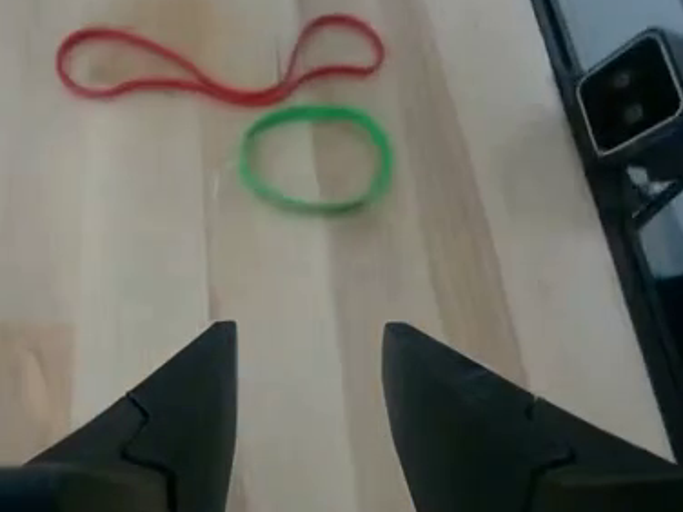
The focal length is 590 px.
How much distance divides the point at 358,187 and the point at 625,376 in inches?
5.36

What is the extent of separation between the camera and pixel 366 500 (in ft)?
0.644

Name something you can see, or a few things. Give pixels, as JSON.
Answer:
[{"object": "bands", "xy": [313, 158]}]

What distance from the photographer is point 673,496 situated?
0.151 feet

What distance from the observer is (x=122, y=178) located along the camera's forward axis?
0.657 ft

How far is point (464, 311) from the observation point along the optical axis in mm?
240

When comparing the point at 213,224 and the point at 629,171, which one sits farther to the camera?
the point at 629,171

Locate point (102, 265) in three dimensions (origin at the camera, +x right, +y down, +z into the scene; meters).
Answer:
(-0.079, 0.003, 0.186)

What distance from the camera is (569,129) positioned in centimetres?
30.5

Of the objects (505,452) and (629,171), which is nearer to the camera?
(505,452)

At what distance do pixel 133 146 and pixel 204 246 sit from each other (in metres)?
0.046

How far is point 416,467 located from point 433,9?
26.1 cm

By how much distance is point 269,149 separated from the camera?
23.0 centimetres

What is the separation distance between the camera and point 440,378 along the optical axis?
8.3 centimetres

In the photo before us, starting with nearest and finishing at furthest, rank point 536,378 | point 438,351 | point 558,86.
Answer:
point 438,351 → point 536,378 → point 558,86

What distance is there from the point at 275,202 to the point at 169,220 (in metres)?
0.041

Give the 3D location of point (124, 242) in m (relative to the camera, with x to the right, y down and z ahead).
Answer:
(-0.074, -0.005, 0.192)

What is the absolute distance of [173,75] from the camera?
0.224 metres
